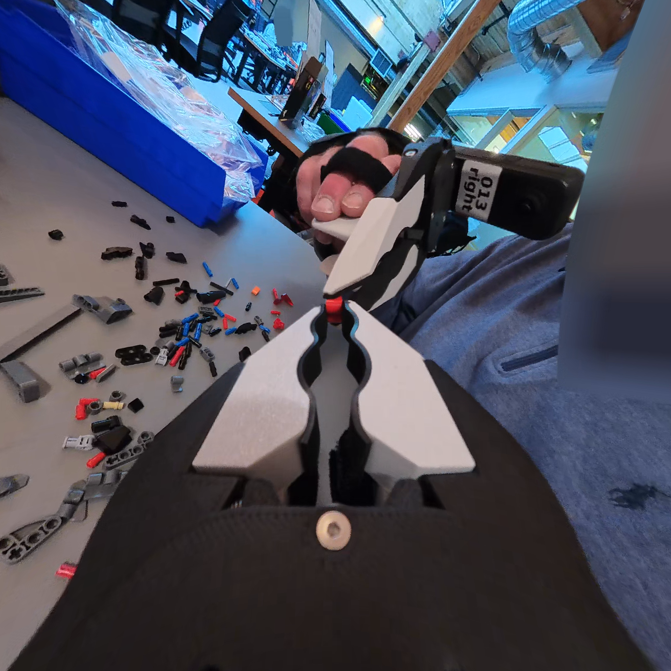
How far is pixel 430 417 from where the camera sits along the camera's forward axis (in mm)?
75

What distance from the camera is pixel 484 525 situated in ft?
0.175

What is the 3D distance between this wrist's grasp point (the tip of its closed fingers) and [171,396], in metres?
0.192

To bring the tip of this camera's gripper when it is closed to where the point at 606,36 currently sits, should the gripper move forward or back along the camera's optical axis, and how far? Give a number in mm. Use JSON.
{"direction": "forward", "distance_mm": 2607}

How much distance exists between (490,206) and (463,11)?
705.7cm

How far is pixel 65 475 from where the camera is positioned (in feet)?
0.593

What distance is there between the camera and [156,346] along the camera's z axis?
268mm

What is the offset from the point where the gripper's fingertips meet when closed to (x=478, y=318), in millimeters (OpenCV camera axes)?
(174, -5, 192)

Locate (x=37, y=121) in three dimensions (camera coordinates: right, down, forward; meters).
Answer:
(-0.383, -0.275, 0.361)

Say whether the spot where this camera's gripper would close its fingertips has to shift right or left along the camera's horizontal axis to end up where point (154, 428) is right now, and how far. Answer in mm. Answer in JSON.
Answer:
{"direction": "left", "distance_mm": 147}

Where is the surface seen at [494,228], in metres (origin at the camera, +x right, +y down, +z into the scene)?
(1.895, -1.278, 3.358)

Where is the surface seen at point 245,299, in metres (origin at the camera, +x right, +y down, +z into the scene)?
(-0.128, -0.051, 0.400)

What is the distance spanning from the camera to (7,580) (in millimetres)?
144

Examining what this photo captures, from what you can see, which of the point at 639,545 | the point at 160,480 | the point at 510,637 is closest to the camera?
the point at 510,637

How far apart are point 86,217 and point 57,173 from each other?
74mm

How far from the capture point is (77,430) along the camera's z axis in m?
0.198

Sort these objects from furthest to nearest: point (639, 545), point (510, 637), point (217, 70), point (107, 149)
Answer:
point (217, 70)
point (107, 149)
point (639, 545)
point (510, 637)

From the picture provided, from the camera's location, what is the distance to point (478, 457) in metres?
0.065

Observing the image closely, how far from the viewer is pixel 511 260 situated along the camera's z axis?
1.168 feet

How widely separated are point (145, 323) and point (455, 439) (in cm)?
30.6

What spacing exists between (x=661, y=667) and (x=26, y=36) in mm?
747

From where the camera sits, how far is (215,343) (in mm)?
319

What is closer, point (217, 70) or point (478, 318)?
point (478, 318)

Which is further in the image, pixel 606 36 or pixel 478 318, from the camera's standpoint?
pixel 606 36

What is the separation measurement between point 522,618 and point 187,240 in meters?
0.466

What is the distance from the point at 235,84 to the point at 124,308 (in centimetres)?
605.6

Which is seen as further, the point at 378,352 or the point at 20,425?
the point at 20,425
